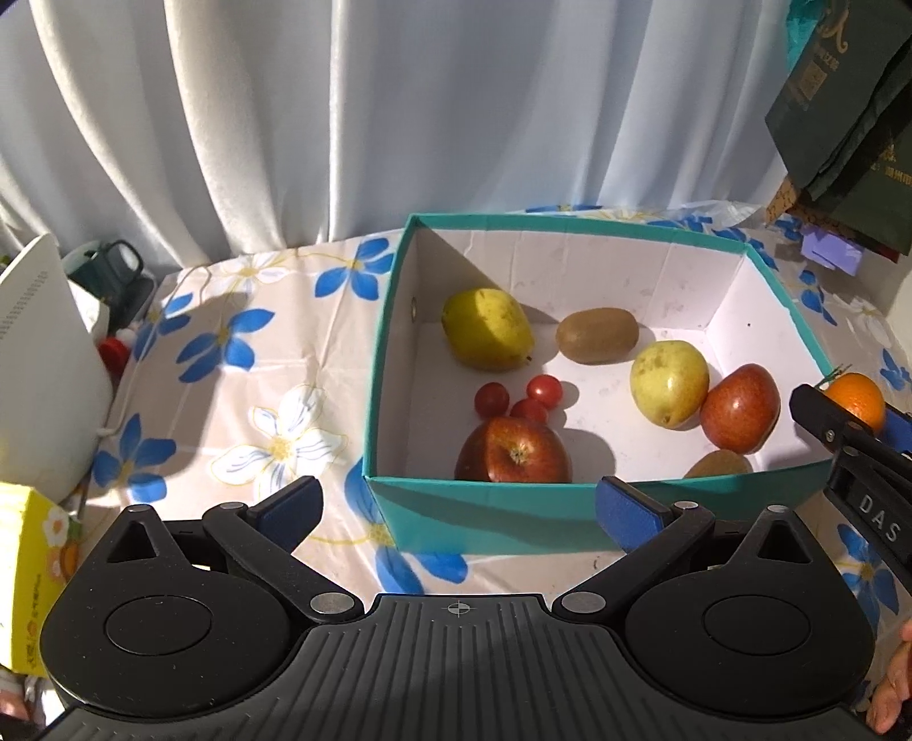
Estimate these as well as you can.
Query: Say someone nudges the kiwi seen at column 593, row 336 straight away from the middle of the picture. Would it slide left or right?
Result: right
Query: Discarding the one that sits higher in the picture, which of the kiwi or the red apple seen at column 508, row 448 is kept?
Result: the red apple
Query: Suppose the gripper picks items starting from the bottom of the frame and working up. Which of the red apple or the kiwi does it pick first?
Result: the red apple
